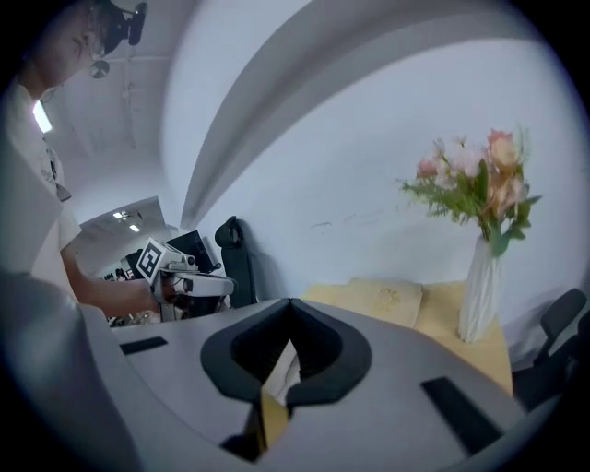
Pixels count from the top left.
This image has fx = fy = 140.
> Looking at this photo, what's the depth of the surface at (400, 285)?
0.320 metres.
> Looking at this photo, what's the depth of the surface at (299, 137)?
0.403 metres.
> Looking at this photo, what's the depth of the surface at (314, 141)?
0.379 metres.
